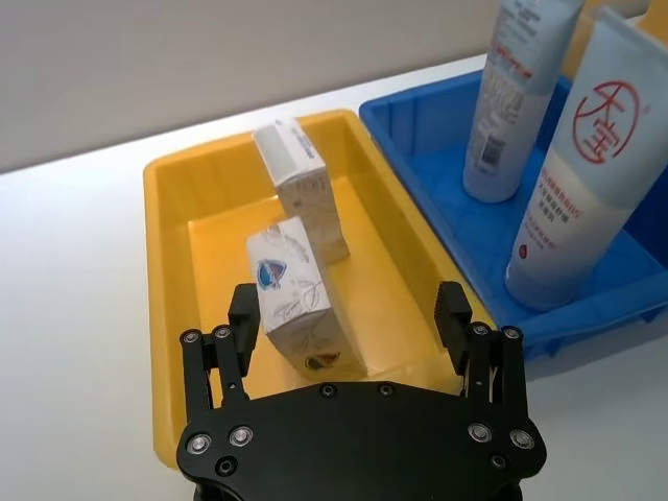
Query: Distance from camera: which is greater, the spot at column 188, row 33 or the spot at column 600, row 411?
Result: spot at column 188, row 33
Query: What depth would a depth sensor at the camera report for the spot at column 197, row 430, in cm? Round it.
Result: 11
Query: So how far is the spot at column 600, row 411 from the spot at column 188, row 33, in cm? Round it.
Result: 45
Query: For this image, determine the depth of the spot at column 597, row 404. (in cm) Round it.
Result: 25
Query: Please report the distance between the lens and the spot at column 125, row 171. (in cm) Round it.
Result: 42
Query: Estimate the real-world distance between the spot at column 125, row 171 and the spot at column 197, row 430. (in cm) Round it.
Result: 38
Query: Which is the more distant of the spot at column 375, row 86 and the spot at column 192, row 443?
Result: spot at column 375, row 86
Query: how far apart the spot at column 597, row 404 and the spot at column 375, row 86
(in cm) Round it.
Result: 40
